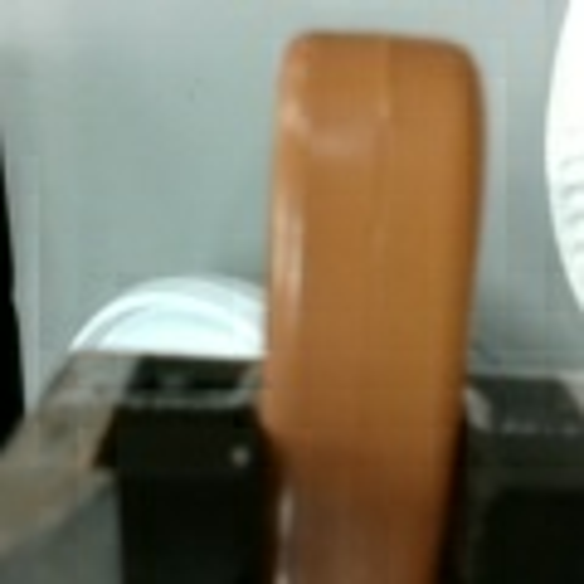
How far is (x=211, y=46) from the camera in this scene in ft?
1.250

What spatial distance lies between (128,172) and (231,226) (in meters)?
0.099

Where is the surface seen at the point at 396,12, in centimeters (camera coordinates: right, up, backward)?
(3.2, 12.1, -29.8)

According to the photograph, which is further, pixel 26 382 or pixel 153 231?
pixel 26 382

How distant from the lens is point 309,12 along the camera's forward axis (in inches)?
13.06

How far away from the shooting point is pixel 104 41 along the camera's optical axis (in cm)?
44.7

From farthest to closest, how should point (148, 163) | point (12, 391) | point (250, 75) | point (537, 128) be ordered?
point (12, 391), point (148, 163), point (250, 75), point (537, 128)

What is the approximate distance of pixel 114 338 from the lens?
1.072 ft

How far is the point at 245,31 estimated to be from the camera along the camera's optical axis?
0.362 meters

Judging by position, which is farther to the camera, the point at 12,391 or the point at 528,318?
the point at 12,391

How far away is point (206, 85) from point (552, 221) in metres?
0.207

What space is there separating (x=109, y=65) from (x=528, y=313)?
0.304m

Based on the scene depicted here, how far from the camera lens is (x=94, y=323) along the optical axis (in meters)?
0.321

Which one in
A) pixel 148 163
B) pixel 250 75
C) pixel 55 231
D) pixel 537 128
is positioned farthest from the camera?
pixel 55 231

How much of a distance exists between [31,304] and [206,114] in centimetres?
26.0

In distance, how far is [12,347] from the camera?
2.036 ft

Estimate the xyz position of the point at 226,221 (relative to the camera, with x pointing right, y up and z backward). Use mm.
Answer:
(-48, 50, -395)

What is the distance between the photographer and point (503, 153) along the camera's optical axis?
27.5 centimetres

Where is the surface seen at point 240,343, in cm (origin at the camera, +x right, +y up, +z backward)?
(-2.8, -1.0, -27.2)

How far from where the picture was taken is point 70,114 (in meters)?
0.487

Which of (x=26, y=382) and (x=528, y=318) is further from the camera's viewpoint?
(x=26, y=382)

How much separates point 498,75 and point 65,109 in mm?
322

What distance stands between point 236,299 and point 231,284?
0.011 meters
